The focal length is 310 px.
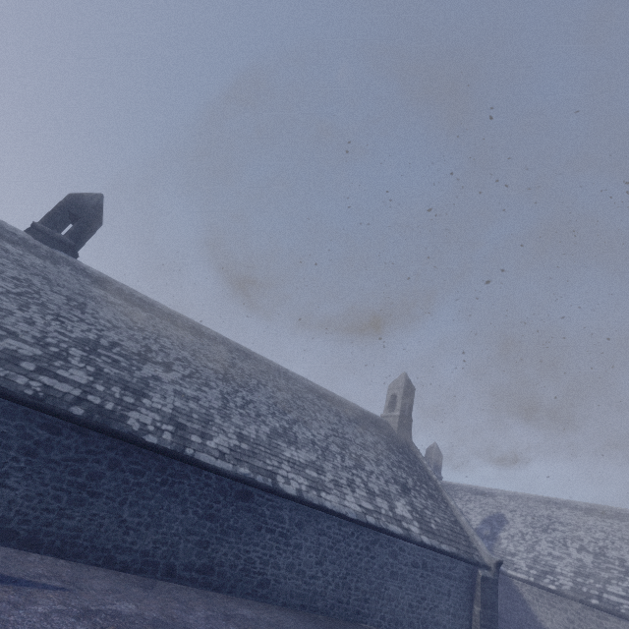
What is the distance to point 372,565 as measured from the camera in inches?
452

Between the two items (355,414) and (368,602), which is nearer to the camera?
(368,602)

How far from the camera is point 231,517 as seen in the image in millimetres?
9578

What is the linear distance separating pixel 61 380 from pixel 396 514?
13212 mm

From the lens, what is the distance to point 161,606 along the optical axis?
6914 mm

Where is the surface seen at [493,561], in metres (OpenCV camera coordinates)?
(8.06, 11.11, 14.13)

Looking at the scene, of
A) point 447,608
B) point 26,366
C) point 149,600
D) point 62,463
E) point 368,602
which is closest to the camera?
point 149,600

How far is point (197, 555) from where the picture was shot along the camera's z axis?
8.85m

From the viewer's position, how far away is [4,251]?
12719 millimetres

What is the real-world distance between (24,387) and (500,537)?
100 feet

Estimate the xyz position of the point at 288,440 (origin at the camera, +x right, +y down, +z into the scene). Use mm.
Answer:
(-1078, 5227, 13016)

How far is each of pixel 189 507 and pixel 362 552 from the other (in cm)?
659

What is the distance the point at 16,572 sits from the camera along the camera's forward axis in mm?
6203

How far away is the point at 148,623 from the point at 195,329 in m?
12.3

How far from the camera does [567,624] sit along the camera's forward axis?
686 inches

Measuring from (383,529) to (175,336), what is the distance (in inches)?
474

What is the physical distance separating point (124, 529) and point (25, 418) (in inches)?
149

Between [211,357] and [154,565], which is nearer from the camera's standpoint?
[154,565]

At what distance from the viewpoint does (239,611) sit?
8.10 metres

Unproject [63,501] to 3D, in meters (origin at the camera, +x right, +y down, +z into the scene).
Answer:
(-6.21, 4.63, 7.78)

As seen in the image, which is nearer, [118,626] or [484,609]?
[118,626]

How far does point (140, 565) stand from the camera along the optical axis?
8.16m

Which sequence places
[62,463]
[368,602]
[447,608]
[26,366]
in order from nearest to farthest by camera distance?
[62,463] → [26,366] → [368,602] → [447,608]
